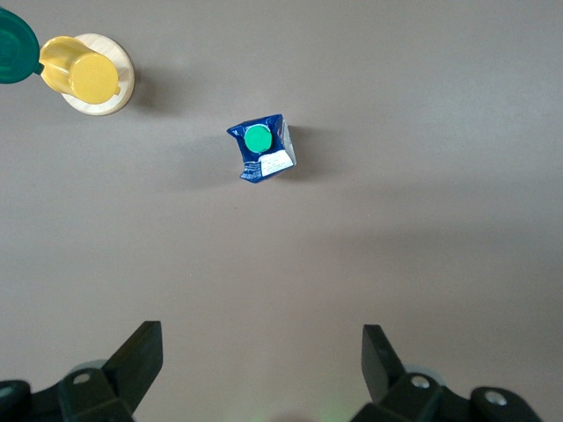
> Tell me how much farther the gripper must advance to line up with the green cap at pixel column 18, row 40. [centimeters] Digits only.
20.8
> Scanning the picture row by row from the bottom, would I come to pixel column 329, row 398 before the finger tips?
yes
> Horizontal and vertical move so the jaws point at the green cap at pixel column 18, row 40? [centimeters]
left by 26.5, then up by 22.6
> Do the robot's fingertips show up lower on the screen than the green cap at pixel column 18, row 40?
yes
